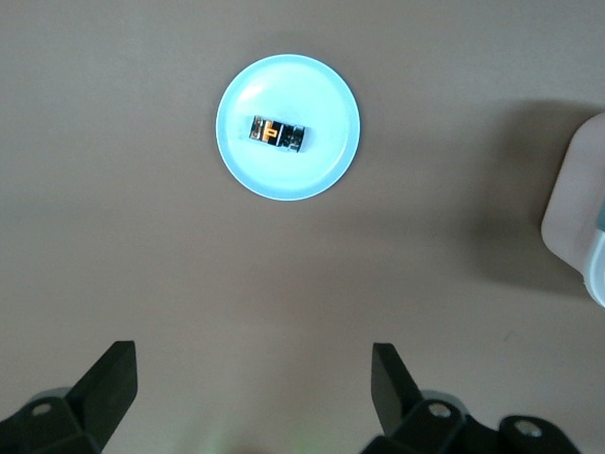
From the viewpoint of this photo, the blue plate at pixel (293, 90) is 0.515 m away.
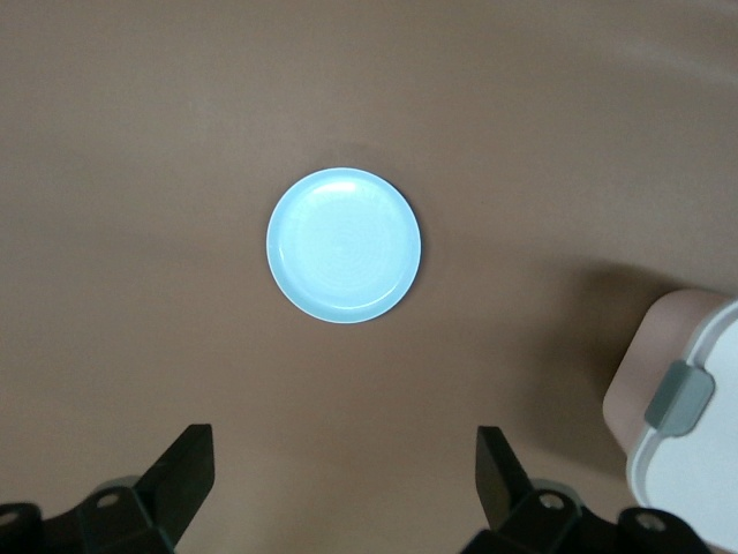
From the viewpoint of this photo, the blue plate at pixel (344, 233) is 0.540 m away.
